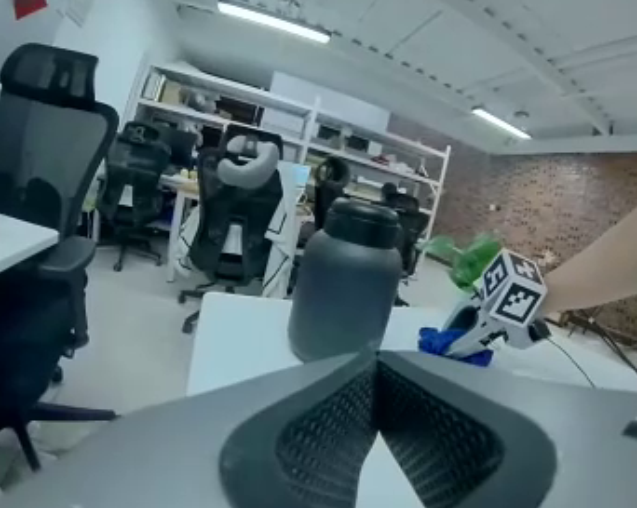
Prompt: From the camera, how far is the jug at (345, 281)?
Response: Close to 337 millimeters.

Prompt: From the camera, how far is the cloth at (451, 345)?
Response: Close to 412 millimeters.

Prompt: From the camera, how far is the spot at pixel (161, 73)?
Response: Close to 2612 millimeters.

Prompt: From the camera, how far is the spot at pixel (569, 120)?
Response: Close to 2864 millimeters.

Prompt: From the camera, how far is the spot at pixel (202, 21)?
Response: Close to 2843 millimeters.

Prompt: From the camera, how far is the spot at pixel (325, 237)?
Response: Close to 359 millimeters.

